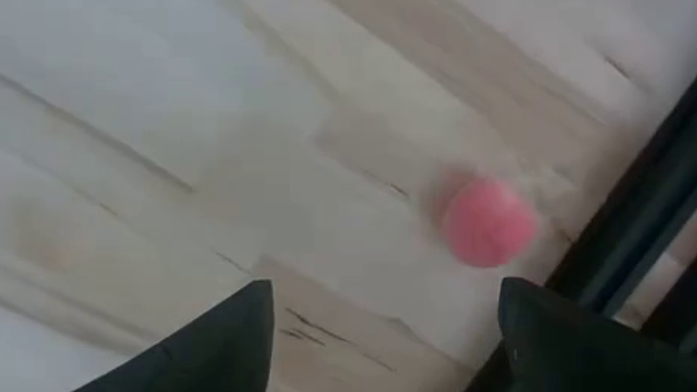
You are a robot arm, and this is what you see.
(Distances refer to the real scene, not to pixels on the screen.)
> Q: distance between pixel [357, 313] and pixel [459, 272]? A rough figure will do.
Pixel [459, 272] lies at a distance from pixel [357, 313] of about 0.05m.
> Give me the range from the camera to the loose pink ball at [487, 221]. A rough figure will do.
Relative to the camera, the loose pink ball at [487, 221] sits at a depth of 0.20m.
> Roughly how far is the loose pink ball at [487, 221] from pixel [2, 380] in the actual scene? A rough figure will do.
Taking depth into account, the loose pink ball at [487, 221] and pixel [2, 380] are 0.20m apart.
